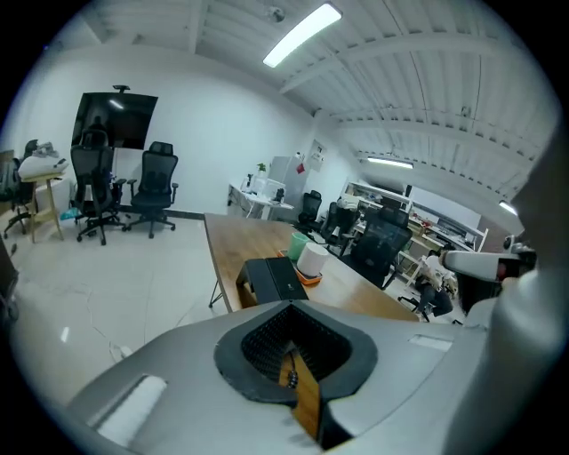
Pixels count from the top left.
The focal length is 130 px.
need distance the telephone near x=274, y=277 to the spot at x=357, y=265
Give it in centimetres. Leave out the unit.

119.8

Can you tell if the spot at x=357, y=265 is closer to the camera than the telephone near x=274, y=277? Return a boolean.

false

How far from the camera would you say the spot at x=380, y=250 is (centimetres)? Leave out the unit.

116.4

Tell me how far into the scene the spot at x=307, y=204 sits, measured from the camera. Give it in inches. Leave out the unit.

105.8

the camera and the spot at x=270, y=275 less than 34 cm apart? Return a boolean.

true

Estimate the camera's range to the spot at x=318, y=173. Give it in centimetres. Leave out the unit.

267.8

